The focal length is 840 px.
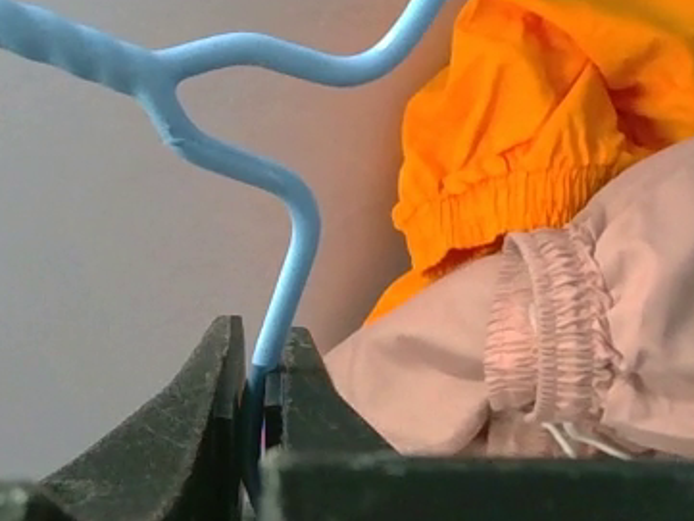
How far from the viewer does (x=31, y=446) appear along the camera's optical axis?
54.3 cm

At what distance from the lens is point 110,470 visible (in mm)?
81

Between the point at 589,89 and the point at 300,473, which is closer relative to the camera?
the point at 300,473

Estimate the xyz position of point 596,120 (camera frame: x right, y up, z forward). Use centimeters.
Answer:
(15.2, 8.6, 51.9)

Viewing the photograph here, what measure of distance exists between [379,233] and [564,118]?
215 mm

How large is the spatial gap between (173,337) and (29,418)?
0.111 m

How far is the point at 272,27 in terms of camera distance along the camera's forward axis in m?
0.571

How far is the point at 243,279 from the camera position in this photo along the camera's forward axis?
0.614m

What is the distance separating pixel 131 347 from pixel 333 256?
0.580ft

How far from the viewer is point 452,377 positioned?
55.0 centimetres

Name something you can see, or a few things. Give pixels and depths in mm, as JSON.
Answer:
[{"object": "pink garment", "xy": [623, 306], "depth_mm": 433}]

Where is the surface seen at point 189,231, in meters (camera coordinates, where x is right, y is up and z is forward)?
(-0.110, 0.020, 0.575)

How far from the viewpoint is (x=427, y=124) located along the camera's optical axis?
23.11 inches

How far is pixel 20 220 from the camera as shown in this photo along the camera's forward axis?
497mm

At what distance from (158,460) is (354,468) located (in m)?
0.054

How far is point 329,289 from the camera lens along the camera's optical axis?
667 millimetres

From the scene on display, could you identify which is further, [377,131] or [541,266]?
[377,131]

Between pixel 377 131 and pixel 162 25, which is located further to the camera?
pixel 377 131
